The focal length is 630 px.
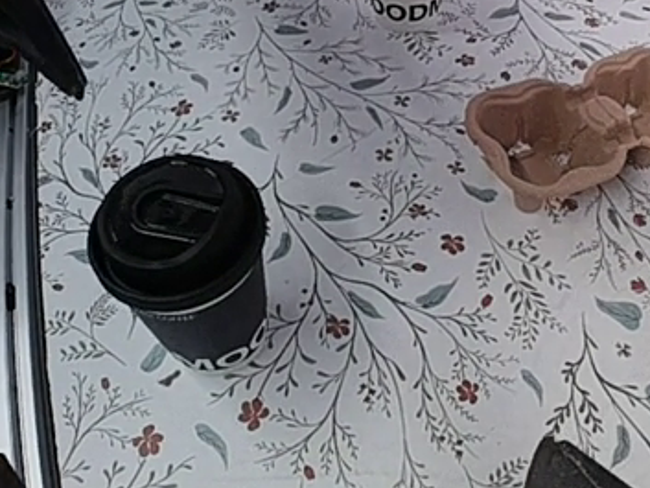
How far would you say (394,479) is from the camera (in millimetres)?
324

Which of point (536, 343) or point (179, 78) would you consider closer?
point (536, 343)

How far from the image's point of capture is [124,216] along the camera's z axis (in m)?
0.29

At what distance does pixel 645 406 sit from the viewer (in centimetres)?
33.2

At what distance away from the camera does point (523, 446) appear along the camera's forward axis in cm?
32.8

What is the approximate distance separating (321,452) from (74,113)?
371 millimetres

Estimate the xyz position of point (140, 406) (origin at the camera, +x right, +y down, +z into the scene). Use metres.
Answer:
(-0.108, 0.099, 0.356)

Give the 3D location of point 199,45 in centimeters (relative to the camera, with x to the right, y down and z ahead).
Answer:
(-11.8, -18.8, 56.6)

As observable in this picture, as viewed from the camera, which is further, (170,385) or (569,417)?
(170,385)

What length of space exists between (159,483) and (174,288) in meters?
0.13

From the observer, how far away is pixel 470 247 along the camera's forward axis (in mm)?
410

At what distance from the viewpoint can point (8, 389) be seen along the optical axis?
14.30 inches

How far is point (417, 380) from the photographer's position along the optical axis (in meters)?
0.36

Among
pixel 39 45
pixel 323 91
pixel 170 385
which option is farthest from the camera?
pixel 323 91

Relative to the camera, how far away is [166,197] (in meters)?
0.30

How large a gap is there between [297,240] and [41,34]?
25.4 centimetres

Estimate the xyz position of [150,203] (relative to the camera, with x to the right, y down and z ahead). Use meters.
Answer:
(-0.084, -0.019, 0.295)

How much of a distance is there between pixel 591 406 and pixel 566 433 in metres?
0.02

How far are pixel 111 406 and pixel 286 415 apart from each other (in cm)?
10.6

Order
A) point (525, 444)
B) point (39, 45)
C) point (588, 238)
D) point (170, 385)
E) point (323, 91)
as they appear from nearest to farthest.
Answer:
point (39, 45) < point (525, 444) < point (170, 385) < point (588, 238) < point (323, 91)

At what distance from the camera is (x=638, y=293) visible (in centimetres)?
37.6

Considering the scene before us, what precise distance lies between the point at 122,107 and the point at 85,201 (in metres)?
0.11

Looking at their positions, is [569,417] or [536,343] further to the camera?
[536,343]
